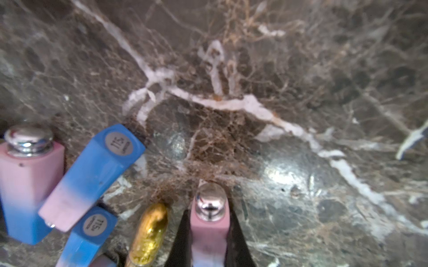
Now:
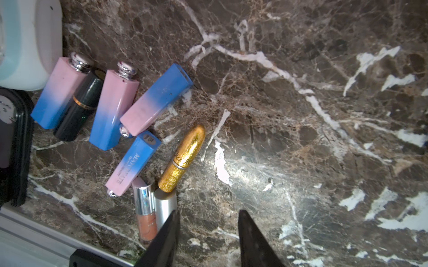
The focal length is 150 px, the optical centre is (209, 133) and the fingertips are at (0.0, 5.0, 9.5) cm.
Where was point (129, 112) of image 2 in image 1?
[49, 205]
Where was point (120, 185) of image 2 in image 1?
out of view
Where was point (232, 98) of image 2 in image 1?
[209, 164]
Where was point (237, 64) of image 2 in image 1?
[212, 116]
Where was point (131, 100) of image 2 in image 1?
[56, 174]
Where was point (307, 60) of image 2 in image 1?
[335, 106]
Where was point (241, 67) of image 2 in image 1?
[219, 120]
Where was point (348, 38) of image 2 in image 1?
[419, 64]
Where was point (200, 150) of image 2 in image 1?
[170, 228]
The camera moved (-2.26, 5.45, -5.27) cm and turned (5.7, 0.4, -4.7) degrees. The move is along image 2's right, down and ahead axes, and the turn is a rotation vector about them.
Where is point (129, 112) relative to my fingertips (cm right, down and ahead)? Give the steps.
Match in image 1: (49, 205)
Lens distortion: small
Corrected for the turn = (49, 205) rotated by (-5.7, -0.4, 4.7) degrees = (32, 210)
Parallax in y = 210 − 112 = 98 px
Pixels from centre = 210 − 133 = 77 px
Depth = (focal length × move down − pixels from centre × move ahead) / parallax = (150 × 5.45 − 77 × (-5.27)) / 98 = (817.5 − (-405.79)) / 98 = 1223.29 / 98 = 12.5 cm
Right of the camera = (x − centre x) × depth / focal length = (129 − 209) × 12.5 / 150 = -6.7 cm
Down from the camera = (y − centre y) × depth / focal length = (112 − 133) × 12.5 / 150 = -1.8 cm
Offset = (right, down, depth) − fingertips = (-6.7, -1.8, 12.5) − (0.0, 5.0, 9.5) = (-6.7, -6.8, 3.0) cm
If I closed now, would that point be between the fingertips? no
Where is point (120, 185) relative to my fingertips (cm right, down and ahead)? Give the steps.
Match in image 1: out of view, so can't triangulate
Depth ≈ 15.3 cm
Right of the camera ≈ -9.1 cm
Down from the camera ≈ 5.0 cm
Offset = (right, down, depth) − fingertips = (-9.1, 5.0, 15.3) − (0.0, 5.0, 9.5) = (-9.1, 0.0, 5.8) cm
If I closed now, would that point be between the fingertips? no
